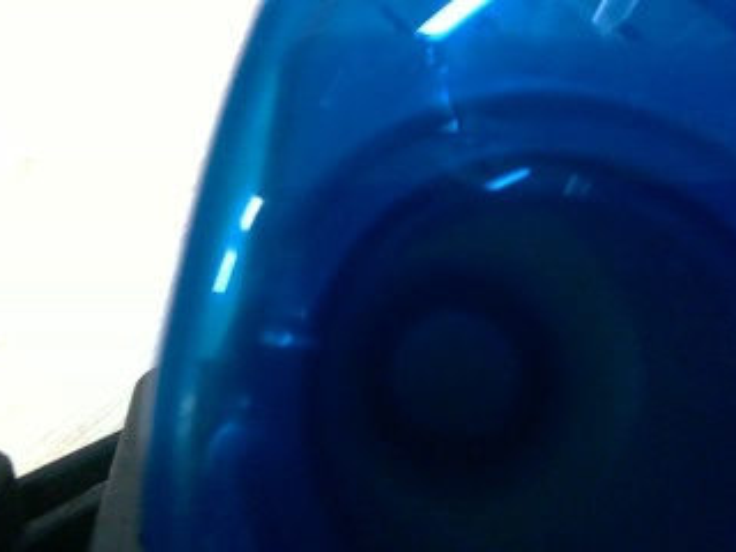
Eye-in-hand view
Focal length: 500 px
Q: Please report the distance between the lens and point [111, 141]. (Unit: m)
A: I'd say 0.20 meters.
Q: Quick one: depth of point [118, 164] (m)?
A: It's roughly 0.20 meters from the lens.
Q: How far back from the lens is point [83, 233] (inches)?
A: The camera is 8 inches from point [83, 233].
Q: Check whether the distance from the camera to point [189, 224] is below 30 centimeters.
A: Yes.
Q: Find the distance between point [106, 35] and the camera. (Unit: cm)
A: It's about 21 centimeters away.
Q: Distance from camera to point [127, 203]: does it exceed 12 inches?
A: No.
